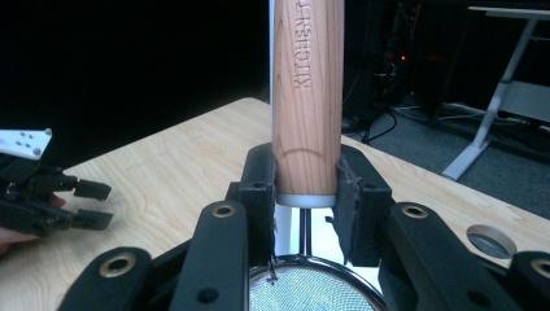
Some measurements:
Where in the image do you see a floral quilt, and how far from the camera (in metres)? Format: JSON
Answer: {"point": null, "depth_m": null}
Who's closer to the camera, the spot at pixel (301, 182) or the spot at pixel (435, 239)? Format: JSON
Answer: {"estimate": "spot at pixel (435, 239)"}
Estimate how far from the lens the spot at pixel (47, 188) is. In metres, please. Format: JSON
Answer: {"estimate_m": 0.343}
